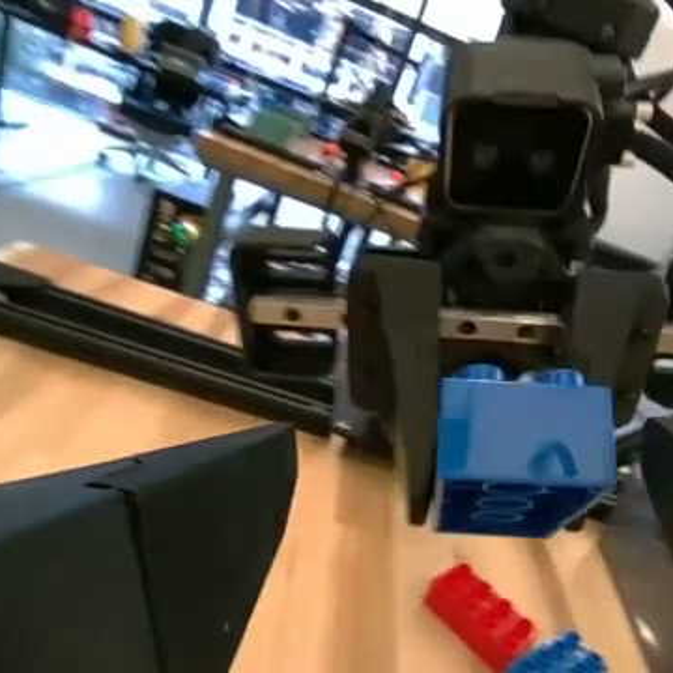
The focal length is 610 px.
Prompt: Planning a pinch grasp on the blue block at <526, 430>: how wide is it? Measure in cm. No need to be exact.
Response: 4 centimetres wide.

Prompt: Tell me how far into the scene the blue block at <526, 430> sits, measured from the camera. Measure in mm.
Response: Maybe 127 millimetres.

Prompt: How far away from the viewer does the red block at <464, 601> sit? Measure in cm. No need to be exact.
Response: About 36 centimetres.

